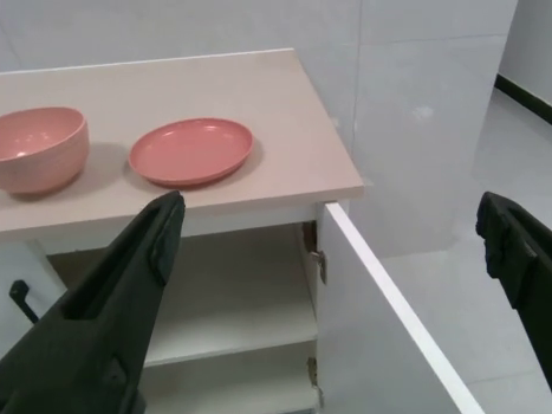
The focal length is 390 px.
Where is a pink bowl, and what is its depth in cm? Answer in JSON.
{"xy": [18, 160], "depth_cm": 41.3}
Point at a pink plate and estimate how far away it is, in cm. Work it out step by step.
Pixel: (194, 149)
Edge pixels: (129, 161), (252, 143)
Size in the image = √((252 - 129)² + (161 - 143)²) = 124 px
Physical size ≈ 16.4 cm
Depth = focal length · physical size / size in the image = 390 · 16.4 / 124 = 51.6 cm
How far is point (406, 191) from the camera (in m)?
1.296
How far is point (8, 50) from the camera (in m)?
0.829
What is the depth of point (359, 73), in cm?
99.6
